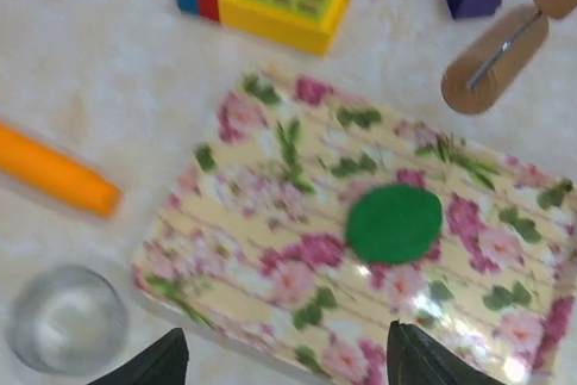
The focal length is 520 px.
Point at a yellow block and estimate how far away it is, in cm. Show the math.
Location: (287, 13)
Edges: (220, 20), (340, 20)
Apparent size = 340 - 220 = 120 px
Real size ≈ 10.3 cm
Distance from the camera = focal length · real size / apparent size = 520 · 10.3 / 120 = 44.6 cm
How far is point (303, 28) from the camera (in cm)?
41.5
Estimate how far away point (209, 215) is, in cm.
38.5
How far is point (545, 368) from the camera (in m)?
0.354
